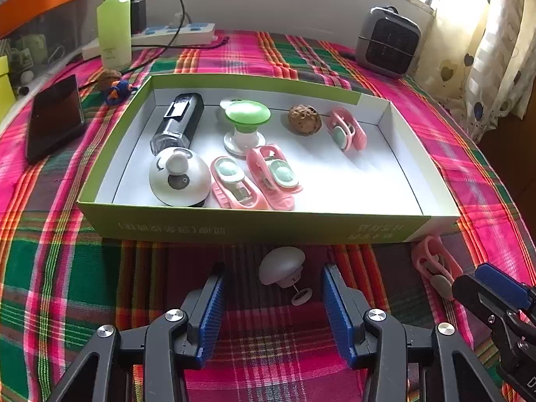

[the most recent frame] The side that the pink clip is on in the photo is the right.
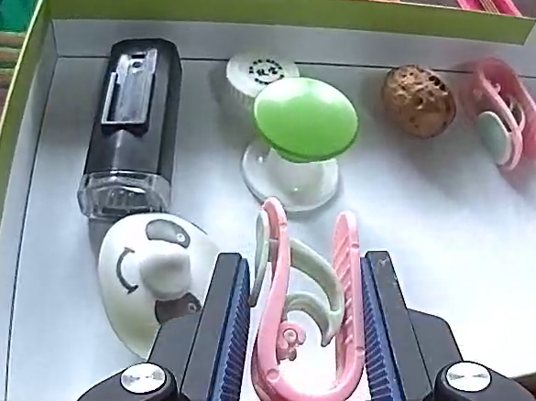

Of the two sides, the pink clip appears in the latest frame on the right.
